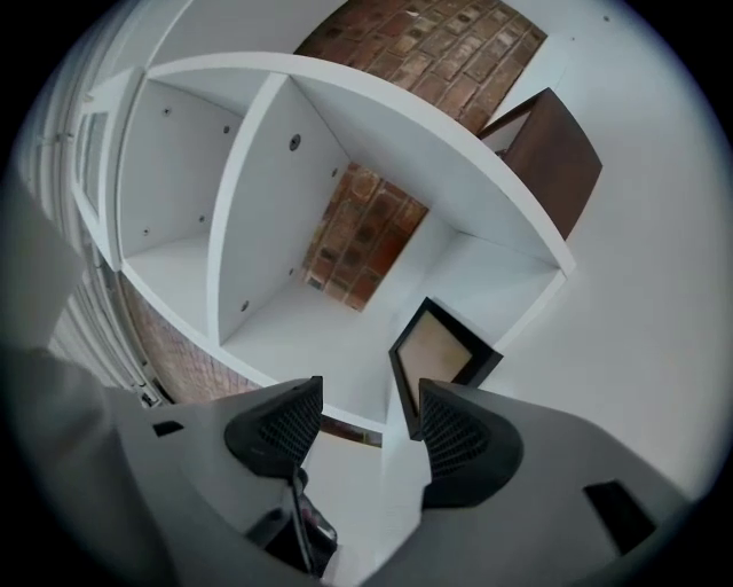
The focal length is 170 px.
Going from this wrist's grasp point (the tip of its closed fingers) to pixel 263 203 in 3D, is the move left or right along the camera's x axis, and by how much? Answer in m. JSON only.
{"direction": "left", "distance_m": 0.085}

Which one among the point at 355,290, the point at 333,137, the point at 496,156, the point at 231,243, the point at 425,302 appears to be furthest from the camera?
the point at 355,290

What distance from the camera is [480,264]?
0.646ft

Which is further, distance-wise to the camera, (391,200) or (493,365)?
(391,200)

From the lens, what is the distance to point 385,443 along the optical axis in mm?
187

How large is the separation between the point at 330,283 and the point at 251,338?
270mm

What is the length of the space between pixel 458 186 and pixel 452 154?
0.044 metres

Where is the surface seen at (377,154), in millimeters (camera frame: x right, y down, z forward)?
(6, -144, 150)

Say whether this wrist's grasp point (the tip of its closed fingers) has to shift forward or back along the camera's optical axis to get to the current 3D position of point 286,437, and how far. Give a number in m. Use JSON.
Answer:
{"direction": "back", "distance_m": 0.049}

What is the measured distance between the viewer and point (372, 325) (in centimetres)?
36.9

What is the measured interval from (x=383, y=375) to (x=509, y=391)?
0.190 m

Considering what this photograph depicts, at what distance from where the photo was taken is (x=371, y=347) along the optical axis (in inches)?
12.03

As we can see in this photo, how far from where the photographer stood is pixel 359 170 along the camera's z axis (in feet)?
1.051

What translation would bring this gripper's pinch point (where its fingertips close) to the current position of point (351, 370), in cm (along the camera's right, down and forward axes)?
(-2.4, 6.1, 13.4)

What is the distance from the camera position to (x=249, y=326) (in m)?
0.200

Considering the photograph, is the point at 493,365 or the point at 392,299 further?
the point at 392,299

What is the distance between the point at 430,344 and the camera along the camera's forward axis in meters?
0.192

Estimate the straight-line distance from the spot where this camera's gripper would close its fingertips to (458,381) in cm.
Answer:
9.0

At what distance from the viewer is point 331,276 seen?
1.423ft

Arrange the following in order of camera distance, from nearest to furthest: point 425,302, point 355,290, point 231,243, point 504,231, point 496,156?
point 496,156 → point 231,243 → point 504,231 → point 425,302 → point 355,290

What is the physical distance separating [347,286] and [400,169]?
1.037 feet

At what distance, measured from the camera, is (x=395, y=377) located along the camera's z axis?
21.5 cm

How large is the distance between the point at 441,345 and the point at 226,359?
0.247 metres

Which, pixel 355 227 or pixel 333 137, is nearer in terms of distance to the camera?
pixel 333 137

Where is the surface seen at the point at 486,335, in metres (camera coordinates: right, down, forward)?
(0.108, 0.040, 0.144)

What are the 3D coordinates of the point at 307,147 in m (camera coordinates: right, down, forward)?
(-0.060, -0.135, 0.126)

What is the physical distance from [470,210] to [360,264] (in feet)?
0.959
